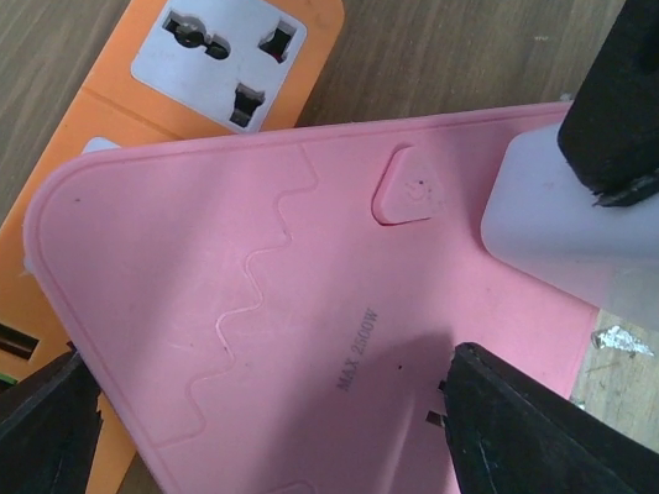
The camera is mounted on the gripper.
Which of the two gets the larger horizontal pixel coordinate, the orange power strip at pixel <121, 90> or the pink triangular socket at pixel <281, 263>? the pink triangular socket
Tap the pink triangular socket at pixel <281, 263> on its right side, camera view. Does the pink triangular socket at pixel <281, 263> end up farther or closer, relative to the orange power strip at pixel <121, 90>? closer
